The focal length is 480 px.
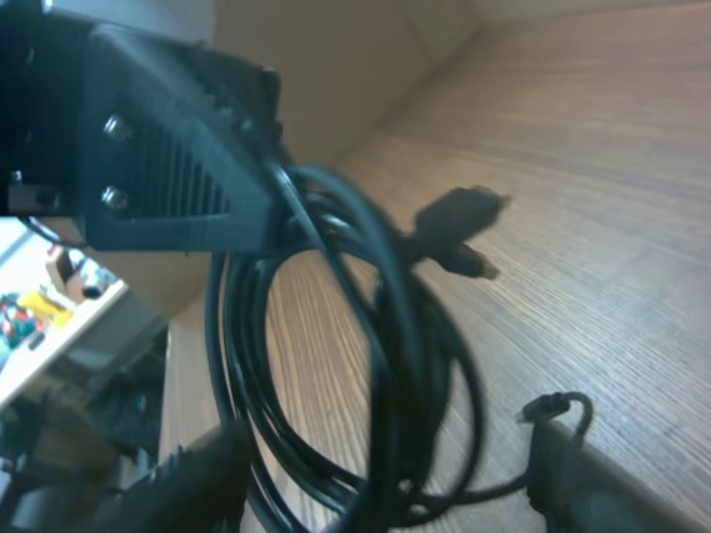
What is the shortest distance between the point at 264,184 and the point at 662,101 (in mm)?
440

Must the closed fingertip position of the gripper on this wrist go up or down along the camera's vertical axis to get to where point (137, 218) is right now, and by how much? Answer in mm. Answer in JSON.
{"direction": "up", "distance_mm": 48}

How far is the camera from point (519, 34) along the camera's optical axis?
0.716 m

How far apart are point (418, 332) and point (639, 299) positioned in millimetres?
268

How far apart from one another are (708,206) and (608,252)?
0.072m

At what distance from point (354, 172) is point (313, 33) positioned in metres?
0.232

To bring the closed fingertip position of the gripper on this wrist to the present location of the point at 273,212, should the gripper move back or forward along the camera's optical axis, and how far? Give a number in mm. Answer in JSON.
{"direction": "forward", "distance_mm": 22}

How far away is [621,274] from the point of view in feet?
1.066

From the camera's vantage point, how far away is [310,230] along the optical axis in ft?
0.369

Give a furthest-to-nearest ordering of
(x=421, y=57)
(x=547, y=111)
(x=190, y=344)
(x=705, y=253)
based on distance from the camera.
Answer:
(x=421, y=57)
(x=190, y=344)
(x=547, y=111)
(x=705, y=253)

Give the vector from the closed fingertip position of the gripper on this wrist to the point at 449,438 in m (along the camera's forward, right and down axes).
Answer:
(0.241, 0.059, 0.088)

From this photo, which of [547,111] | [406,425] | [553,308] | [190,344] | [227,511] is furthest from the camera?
[190,344]

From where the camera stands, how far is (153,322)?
2.181 m

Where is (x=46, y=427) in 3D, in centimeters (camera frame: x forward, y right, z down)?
(219.1, -133.2, 69.7)

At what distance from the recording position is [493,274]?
413mm

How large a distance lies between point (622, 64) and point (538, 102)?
96 millimetres

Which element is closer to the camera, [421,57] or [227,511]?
[227,511]

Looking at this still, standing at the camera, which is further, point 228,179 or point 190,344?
point 190,344

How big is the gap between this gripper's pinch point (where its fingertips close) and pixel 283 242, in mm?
55

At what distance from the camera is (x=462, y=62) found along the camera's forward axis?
31.27 inches

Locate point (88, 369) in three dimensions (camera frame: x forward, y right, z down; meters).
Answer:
(2.199, -1.163, 0.450)

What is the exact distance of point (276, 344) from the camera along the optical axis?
0.592 m

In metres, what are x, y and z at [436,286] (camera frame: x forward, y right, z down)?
(0.456, 0.078, 0.019)

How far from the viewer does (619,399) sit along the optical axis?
10.70 inches

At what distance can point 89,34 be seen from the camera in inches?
5.34

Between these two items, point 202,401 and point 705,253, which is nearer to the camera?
point 705,253

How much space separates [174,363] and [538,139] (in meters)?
0.609
